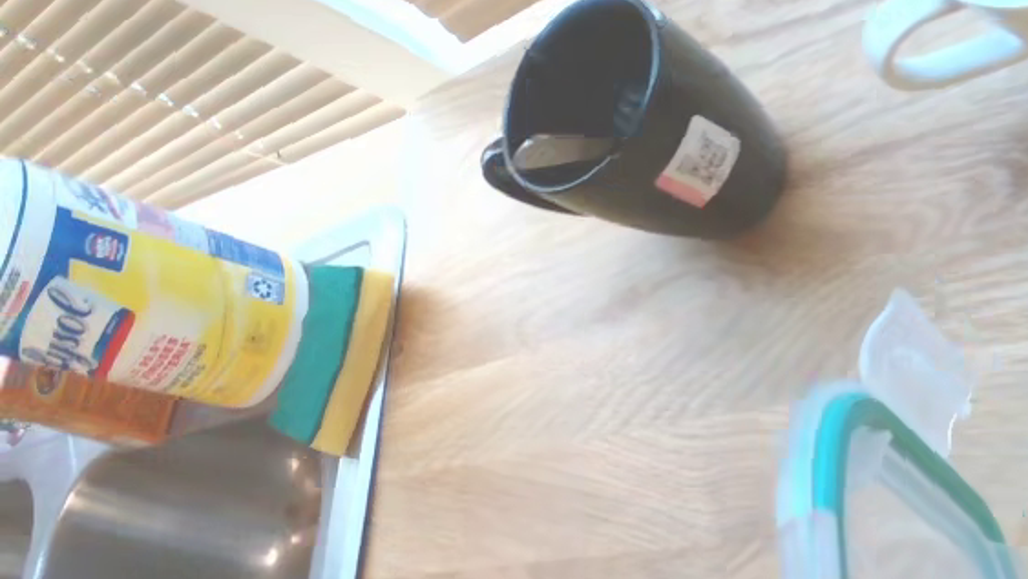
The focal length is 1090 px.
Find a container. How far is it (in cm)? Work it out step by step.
Pixel: (123, 293)
Edge pixels: (113, 380), (161, 210)
Size in the image = sqrt((161 - 113)^2 + (380 - 210)^2) = 177 px
True size: about 10.0 cm
Distance = focal length * true size / size in the image = 1090 * 10.0 / 177 = 61.6 cm
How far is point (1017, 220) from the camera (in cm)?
38.2
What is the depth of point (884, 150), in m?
0.430
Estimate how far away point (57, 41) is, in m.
0.767
